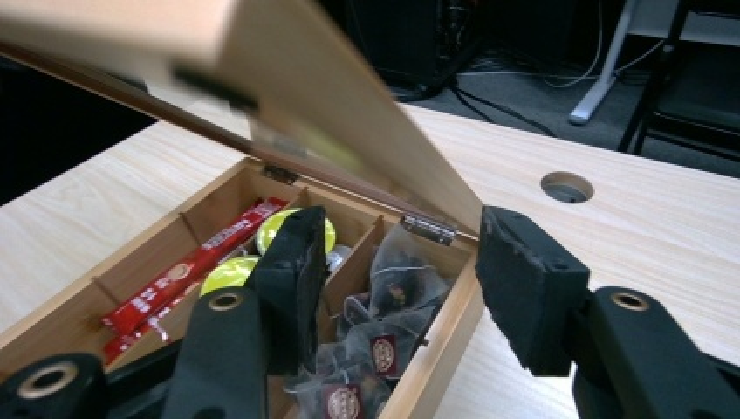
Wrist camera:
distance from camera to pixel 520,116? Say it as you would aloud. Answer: One hundred sixty-five centimetres.
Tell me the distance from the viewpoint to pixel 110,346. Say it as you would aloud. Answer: Twenty-six centimetres.
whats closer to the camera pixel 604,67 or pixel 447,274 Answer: Pixel 447,274.
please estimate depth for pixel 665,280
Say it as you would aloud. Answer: Twenty-nine centimetres.
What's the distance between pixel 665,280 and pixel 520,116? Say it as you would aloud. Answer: One hundred fifty centimetres.
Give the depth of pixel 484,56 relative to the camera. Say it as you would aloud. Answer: Two hundred eleven centimetres.
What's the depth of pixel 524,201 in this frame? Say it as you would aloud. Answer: Thirty-seven centimetres.
